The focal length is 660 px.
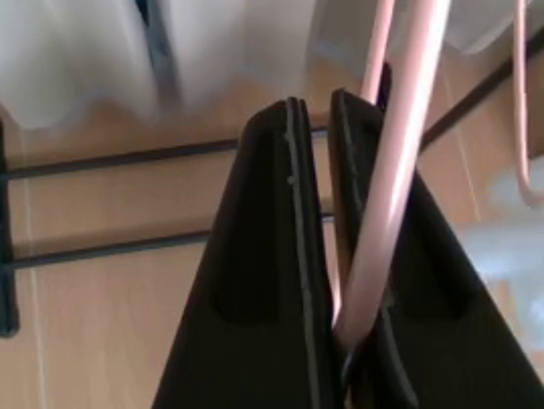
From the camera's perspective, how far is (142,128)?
1.266 meters

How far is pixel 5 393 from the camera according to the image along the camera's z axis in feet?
3.769

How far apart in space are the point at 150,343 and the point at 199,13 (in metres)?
0.593

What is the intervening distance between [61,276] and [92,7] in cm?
53.4

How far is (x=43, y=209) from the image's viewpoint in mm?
1224

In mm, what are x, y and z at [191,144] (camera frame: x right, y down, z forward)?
(-157, -118, 1262)

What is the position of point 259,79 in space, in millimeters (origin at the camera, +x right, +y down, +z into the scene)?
(-26, -250, 1296)

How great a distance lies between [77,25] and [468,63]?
79.0cm

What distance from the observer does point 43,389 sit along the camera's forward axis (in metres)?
1.156

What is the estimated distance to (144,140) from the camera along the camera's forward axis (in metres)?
1.262

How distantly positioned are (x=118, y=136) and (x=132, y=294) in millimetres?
300

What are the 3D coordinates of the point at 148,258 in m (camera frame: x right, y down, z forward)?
(-0.227, 0.095, 1.219)

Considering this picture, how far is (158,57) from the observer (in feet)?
3.436

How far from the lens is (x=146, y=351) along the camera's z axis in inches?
46.64

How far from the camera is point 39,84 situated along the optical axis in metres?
1.100

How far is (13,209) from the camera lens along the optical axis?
1220mm
